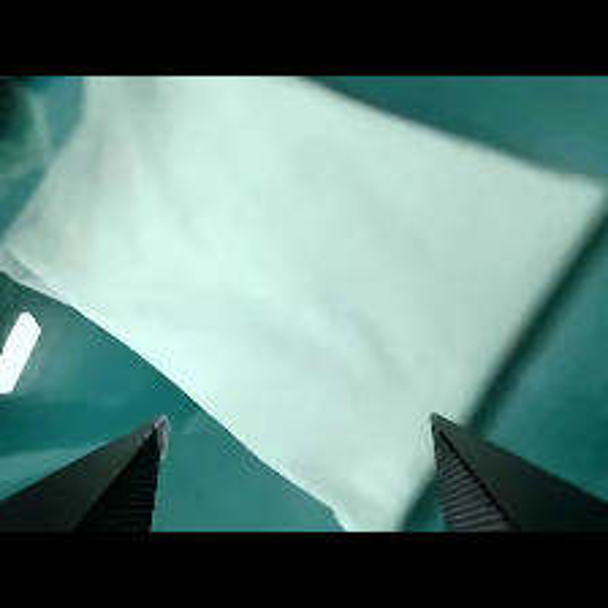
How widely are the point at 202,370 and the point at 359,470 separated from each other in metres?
0.105

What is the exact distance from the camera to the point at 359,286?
28.3cm

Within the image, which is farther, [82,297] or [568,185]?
[82,297]

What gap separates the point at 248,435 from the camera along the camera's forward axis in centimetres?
31.7

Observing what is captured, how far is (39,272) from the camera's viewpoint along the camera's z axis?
0.424 metres

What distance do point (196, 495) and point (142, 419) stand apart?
58mm

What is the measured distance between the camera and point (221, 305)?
0.330 meters

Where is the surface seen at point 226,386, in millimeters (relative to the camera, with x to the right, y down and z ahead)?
(-20, 26, 326)

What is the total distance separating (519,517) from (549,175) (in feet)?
0.549

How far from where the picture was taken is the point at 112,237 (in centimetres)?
38.1

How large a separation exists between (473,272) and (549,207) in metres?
0.037

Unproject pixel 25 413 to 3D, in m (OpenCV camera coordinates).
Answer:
(-0.167, 0.053, 0.435)

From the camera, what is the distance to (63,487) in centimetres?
12.4

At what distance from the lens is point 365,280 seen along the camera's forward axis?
0.924 ft

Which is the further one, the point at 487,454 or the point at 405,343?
the point at 405,343

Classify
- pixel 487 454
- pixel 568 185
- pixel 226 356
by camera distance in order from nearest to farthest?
pixel 487 454, pixel 568 185, pixel 226 356

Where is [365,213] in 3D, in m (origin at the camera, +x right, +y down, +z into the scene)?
(0.046, -0.057, 0.283)

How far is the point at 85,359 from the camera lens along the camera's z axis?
15.60 inches

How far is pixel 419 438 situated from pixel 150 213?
20.2 centimetres

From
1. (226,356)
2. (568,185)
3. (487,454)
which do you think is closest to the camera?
(487,454)

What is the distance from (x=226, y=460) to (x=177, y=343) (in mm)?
71

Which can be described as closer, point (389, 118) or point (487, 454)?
point (487, 454)

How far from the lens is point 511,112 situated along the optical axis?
247 millimetres
